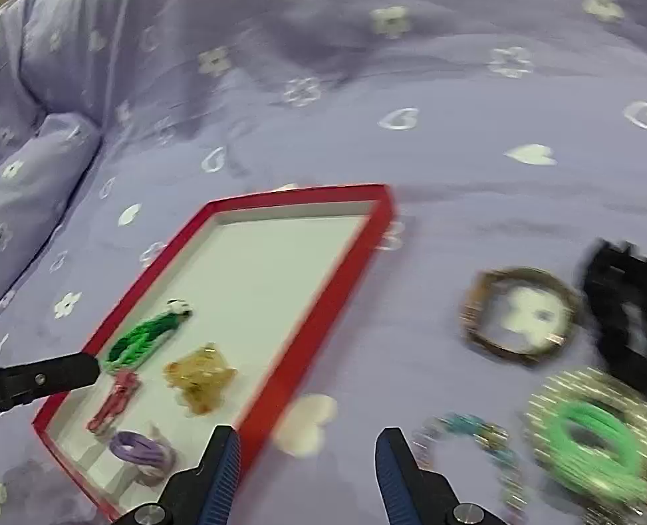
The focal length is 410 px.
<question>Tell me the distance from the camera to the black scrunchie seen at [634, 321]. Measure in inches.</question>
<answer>6.4 inches</answer>
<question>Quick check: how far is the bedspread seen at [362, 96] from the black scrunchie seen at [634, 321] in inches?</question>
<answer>14.5 inches</answer>
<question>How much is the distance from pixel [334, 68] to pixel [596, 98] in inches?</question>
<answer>11.5 inches</answer>
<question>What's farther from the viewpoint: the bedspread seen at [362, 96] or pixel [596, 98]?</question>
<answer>the bedspread seen at [362, 96]</answer>
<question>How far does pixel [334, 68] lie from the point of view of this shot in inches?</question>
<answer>17.9 inches</answer>
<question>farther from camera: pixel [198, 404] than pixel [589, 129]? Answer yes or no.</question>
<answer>no</answer>
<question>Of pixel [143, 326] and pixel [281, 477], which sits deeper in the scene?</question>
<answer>pixel [143, 326]</answer>
